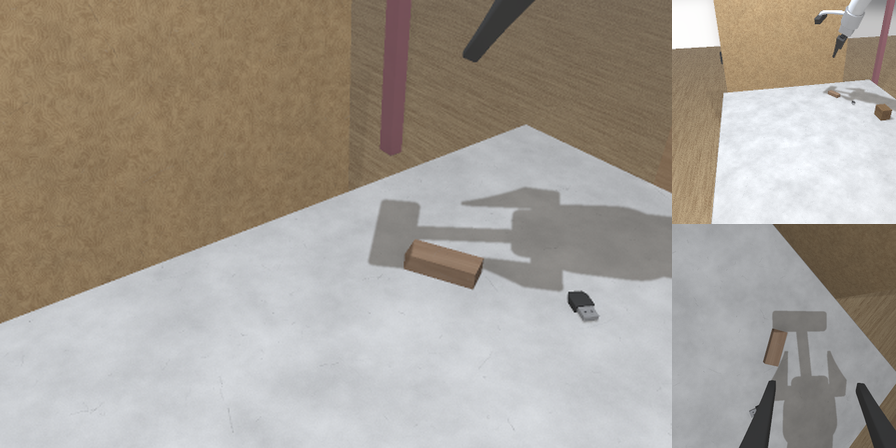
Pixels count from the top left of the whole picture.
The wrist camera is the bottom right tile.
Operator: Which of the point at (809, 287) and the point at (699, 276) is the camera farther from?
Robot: the point at (809, 287)
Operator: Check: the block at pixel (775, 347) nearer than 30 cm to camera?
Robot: no
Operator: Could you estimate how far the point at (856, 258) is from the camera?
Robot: 81.6 cm
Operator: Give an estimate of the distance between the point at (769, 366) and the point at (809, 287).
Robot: 16.2 cm
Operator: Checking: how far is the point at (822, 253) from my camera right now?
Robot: 95.7 cm
